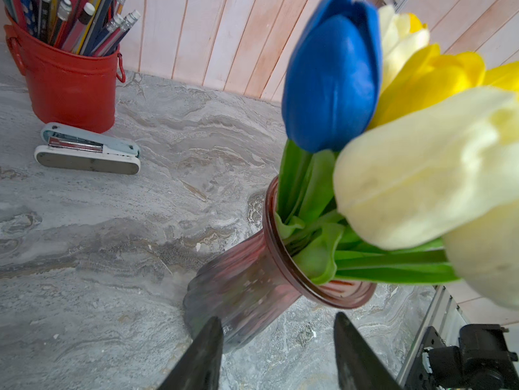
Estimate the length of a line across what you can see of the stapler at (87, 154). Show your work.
Physical span ≈ 5.0 cm
Edges: (86, 170), (90, 131)
Span in the image = √((90 − 86)² + (170 − 131)²) = 39 px
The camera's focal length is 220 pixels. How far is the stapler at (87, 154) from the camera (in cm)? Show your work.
Depth = focal length × physical span / span in the image = 220 × 5.0 / 39 = 28.2 cm
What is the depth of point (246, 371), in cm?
27.0
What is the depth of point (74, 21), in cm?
20.9
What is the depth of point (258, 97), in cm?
68.0
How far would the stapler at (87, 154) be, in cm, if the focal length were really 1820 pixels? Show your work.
Depth = focal length × physical span / span in the image = 1820 × 5.0 / 39 = 233.3 cm
